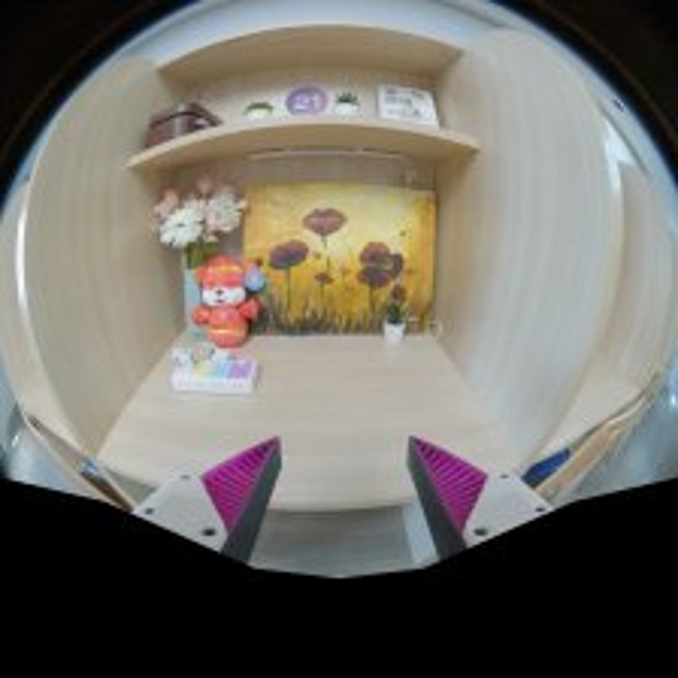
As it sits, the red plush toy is 207 mm tall.
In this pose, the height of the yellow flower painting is 376 mm.
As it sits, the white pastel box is 38 mm tall.
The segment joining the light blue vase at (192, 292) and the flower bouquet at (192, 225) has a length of 175 mm.
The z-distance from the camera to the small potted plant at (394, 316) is 662 mm.
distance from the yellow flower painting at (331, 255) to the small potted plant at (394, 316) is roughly 222 mm
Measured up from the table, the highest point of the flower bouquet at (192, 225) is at 407 mm.
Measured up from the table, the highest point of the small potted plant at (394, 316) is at 124 mm.
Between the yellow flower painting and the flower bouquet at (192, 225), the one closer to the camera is the flower bouquet.
